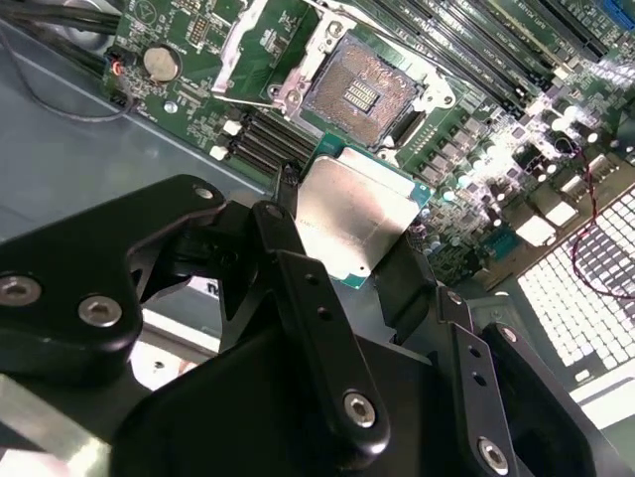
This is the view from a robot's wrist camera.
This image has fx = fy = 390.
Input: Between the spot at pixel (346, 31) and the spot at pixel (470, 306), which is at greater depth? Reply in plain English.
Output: The spot at pixel (470, 306) lies farther out.
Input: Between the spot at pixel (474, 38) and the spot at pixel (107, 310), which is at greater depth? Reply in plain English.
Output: The spot at pixel (474, 38) lies farther out.
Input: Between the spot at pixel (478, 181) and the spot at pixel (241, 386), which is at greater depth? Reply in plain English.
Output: The spot at pixel (478, 181) lies farther out.
